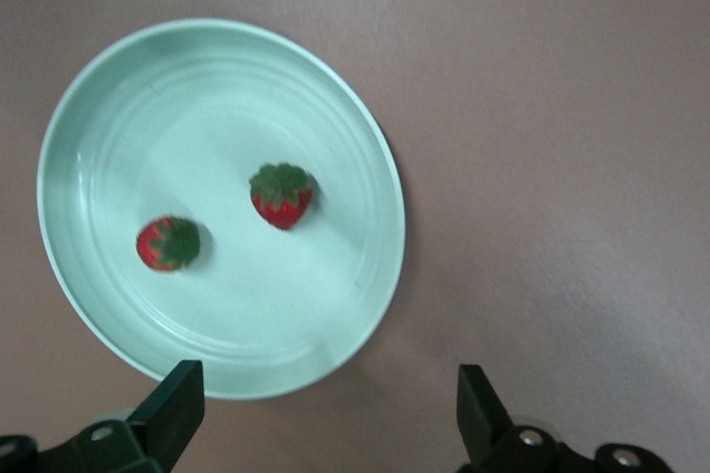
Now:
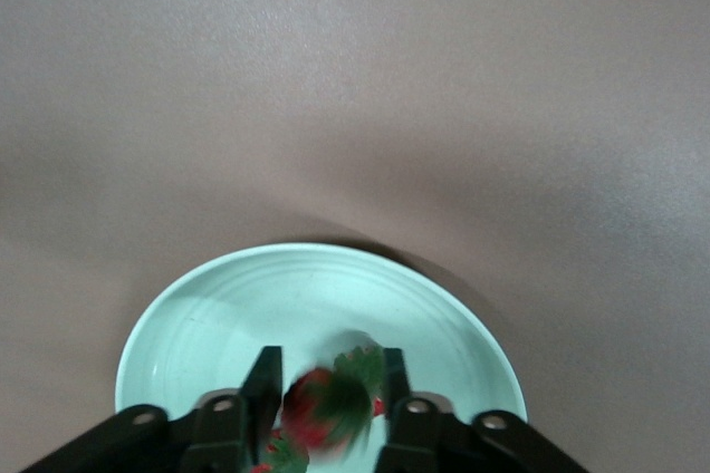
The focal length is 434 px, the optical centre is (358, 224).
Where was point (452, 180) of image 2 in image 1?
[422, 53]
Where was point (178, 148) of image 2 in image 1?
out of view
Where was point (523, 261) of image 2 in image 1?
[451, 150]
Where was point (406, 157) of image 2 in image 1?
[392, 17]
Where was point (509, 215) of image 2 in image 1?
[455, 104]
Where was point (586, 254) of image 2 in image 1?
[504, 165]
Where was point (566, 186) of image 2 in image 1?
[510, 97]
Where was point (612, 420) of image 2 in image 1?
[470, 327]
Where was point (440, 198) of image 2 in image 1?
[406, 64]
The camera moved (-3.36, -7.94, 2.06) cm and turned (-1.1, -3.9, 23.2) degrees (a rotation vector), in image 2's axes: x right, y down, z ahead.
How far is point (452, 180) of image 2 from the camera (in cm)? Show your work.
In image 1: (422, 53)
Lens distortion: small
Without the rotation = (422, 53) rotated by (1.1, 3.9, -23.2) degrees = (377, 25)
Parallax in y = 25 - 180 = -155 px
Pixels from centre = 25 - 224 = -199 px
Depth = (focal length · move down - pixels from centre · move ahead) / parallax = (434 · (-7.94) - (-199) · 2.06) / (-155) = (-3445.96 - (-409.94)) / (-155) = -3036.02 / (-155) = 19.6 cm
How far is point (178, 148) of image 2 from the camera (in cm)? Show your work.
In image 1: out of view, so can't triangulate
Estimated depth ≈ 20.2 cm
